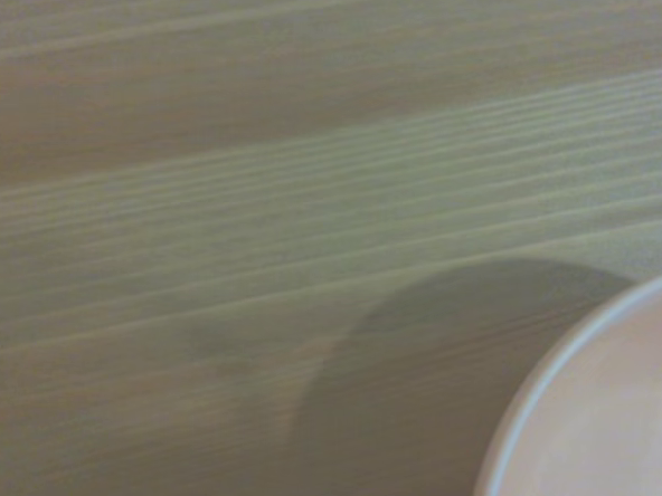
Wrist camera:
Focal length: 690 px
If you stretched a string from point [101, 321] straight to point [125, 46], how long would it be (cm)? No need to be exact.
Roughly 8 centimeters.
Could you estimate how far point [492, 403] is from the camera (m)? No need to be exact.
About 0.18 meters from the camera.
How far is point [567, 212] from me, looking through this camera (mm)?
Depth: 192 millimeters.
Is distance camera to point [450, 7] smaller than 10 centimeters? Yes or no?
No.
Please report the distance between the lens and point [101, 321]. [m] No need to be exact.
About 0.18 meters.
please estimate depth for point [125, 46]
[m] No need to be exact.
Point [125, 46] sits about 0.19 meters away.
